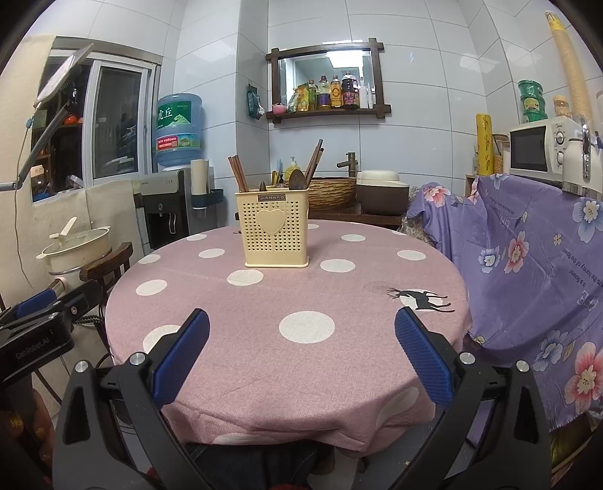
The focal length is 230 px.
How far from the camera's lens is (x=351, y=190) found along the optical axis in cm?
106.6

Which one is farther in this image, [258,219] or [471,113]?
[471,113]

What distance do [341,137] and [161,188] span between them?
3.465 feet

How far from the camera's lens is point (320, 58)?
115.2 cm

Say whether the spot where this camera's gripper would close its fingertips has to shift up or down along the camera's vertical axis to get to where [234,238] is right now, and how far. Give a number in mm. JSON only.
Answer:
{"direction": "up", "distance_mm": 52}

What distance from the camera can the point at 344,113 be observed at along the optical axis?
1207mm

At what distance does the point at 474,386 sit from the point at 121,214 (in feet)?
4.34

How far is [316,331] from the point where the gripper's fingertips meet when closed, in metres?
0.16

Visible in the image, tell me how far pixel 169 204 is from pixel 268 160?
719 mm

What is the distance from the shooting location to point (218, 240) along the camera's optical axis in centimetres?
67.5

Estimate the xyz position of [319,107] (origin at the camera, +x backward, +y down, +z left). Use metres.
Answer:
(-1.209, -0.808, -0.106)

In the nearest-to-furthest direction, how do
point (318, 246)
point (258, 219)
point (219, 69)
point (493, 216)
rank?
point (258, 219)
point (318, 246)
point (493, 216)
point (219, 69)

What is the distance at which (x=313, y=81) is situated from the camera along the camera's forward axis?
3.879ft

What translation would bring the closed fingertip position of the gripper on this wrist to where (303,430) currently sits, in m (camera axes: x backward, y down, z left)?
(-0.024, 0.126, 0.000)

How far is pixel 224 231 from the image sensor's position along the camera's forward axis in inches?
30.19

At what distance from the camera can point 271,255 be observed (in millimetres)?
466

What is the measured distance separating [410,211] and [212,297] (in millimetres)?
826

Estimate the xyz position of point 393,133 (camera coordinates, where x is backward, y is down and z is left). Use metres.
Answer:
(-1.204, -0.659, -0.548)

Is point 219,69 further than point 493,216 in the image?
Yes

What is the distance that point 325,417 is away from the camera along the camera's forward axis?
0.16 m

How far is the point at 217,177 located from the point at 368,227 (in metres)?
0.86

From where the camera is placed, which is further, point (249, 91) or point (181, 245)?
point (249, 91)

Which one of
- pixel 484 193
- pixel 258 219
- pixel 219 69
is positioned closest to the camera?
pixel 258 219

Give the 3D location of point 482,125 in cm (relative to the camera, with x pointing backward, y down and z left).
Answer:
(-84.0, -63.7, -97.3)

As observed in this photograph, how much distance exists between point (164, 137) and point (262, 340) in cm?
110.8

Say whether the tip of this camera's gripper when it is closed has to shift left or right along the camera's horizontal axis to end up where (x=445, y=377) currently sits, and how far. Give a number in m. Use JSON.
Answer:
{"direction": "right", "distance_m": 0.048}

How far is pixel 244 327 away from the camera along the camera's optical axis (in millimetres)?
285
